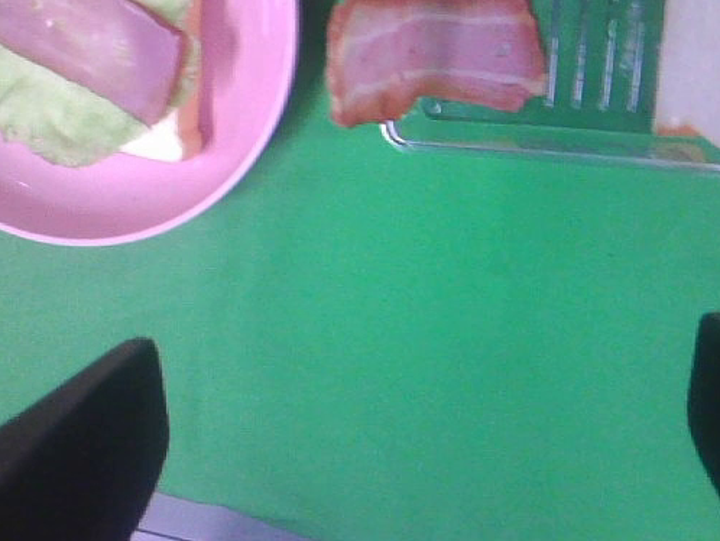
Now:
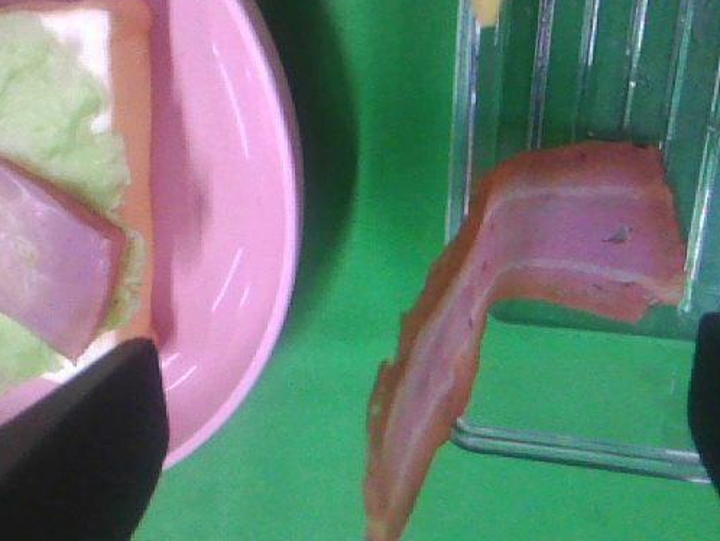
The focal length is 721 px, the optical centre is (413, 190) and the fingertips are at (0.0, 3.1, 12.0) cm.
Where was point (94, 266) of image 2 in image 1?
[167, 54]
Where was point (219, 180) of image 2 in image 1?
[245, 21]
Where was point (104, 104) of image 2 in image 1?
out of view
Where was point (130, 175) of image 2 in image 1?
[191, 1]
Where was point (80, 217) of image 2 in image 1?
[158, 22]
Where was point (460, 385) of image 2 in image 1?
[394, 102]
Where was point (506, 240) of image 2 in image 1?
[429, 49]
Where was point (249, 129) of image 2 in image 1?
out of view
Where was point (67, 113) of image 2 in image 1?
out of view
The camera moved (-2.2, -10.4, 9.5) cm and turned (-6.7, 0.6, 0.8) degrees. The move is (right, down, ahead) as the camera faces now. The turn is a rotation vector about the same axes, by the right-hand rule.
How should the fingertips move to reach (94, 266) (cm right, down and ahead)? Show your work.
Match in image 1: (167, 54)
Lens distortion: small
Corrected for the turn = (167, 54) rotated by (6.7, -0.6, -0.8) degrees = (149, -33)
Shift in y = -33 - 266 = -299 px
Pixels from centre = -33 - 190 = -223 px
Depth = (focal length * move down - pixels from centre * move ahead) / shift = (721 * (-10.4) - (-223) * 9.5) / (-299) = (-7498.4 - (-2118.5)) / (-299) = -5379.9 / (-299) = 18.0 cm
Right of the camera = (x - centre x) * depth / focal length = (94 - 413) * 18.0 / 721 = -8.0 cm
Down from the camera = (y - centre y) * depth / focal length = (266 - 190) * 18.0 / 721 = 1.9 cm
Offset = (right, down, depth) - fingertips = (-8.0, 1.9, 18.0) - (0.0, 3.1, 12.0) = (-8.0, -1.2, 6.0) cm
Between the fingers? no
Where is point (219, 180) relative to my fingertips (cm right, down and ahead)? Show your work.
Match in image 1: (245, 21)
Lens distortion: small
Corrected for the turn = (245, 21) rotated by (6.7, -0.6, -0.8) degrees = (228, -69)
Shift in y = -69 - 180 = -249 px
Pixels from centre = -69 - 190 = -259 px
Depth = (focal length * move down - pixels from centre * move ahead) / shift = (721 * (-10.4) - (-259) * 9.5) / (-249) = (-7498.4 - (-2460.5)) / (-249) = -5037.9 / (-249) = 20.2 cm
Right of the camera = (x - centre x) * depth / focal length = (219 - 413) * 20.2 / 721 = -5.4 cm
Down from the camera = (y - centre y) * depth / focal length = (180 - 190) * 20.2 / 721 = -0.3 cm
Offset = (right, down, depth) - fingertips = (-5.4, -0.3, 20.2) - (0.0, 3.1, 12.0) = (-5.4, -3.4, 8.2) cm
Between the fingers? no
